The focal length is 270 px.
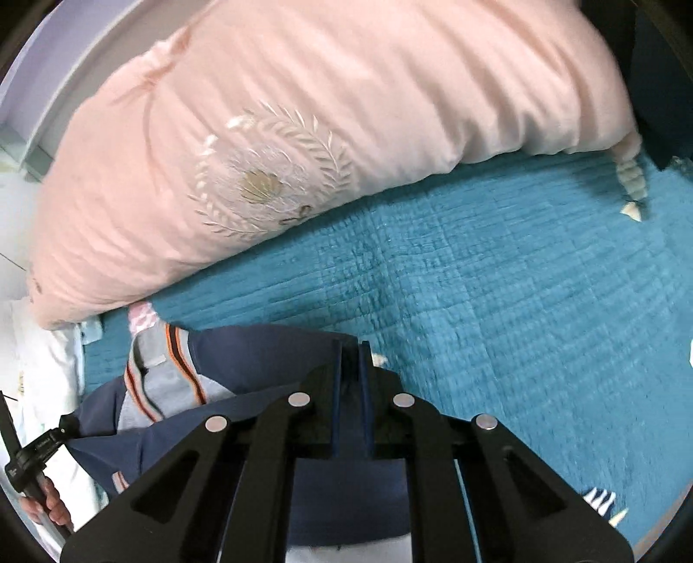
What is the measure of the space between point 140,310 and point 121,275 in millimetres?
114

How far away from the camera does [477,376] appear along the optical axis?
7.19 inches

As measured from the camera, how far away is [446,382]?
0.611ft

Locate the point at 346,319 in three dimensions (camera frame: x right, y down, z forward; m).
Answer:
(0.000, 0.032, 0.229)

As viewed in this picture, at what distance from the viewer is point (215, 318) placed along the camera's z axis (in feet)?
0.88

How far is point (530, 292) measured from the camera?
19.1 cm

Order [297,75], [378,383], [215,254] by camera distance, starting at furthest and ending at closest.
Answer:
1. [215,254]
2. [297,75]
3. [378,383]

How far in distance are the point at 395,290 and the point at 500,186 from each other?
0.16 metres

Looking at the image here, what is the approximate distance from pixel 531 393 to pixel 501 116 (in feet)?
0.70

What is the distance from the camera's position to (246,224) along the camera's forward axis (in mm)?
204

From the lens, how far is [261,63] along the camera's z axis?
0.384 feet

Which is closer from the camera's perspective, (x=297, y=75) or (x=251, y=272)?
(x=297, y=75)

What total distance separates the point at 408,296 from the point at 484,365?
0.284 ft

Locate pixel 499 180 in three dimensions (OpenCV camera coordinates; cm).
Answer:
(16.3, -10.7, 23.3)

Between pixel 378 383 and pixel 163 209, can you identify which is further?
pixel 163 209

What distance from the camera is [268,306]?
25.4 cm

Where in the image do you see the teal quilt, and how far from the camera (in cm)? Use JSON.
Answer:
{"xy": [498, 303], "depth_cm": 19.8}

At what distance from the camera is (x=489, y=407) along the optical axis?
17.1 cm
